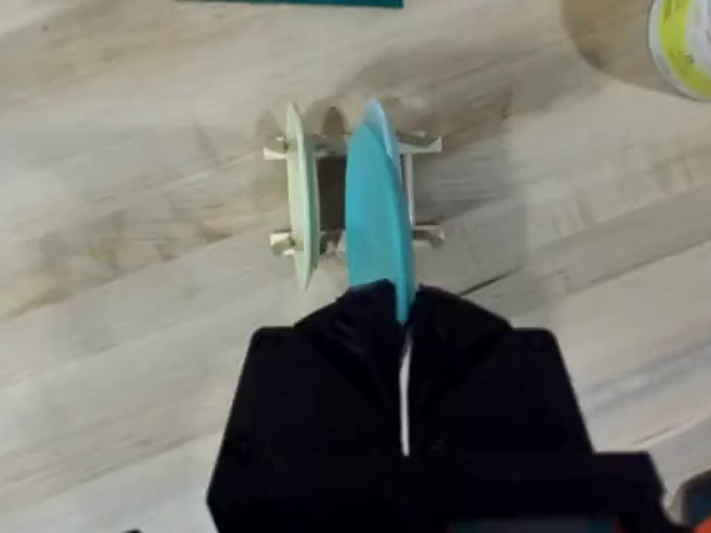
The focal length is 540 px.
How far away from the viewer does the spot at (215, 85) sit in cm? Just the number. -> 39.4
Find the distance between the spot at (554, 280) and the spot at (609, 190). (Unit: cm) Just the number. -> 8.2
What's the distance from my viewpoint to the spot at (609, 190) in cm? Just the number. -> 40.4
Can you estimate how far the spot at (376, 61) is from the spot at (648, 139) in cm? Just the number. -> 21.5
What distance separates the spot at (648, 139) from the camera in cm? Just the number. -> 39.9
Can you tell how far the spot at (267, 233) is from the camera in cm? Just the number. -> 40.9
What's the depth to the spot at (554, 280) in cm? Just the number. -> 41.4
